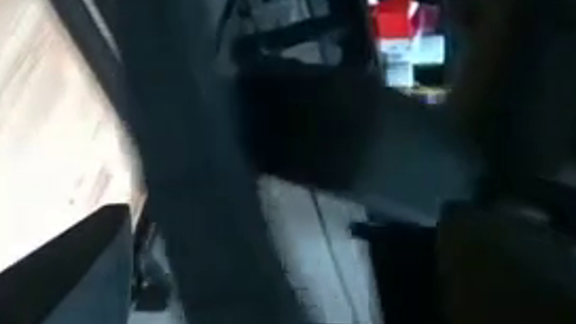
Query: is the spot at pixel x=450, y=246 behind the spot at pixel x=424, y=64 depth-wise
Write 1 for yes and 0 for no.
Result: 0
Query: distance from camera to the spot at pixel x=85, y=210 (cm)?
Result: The camera is 64.7 cm from the spot at pixel x=85, y=210.
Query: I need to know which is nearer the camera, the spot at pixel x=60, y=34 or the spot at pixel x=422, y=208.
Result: The nearer one is the spot at pixel x=422, y=208.
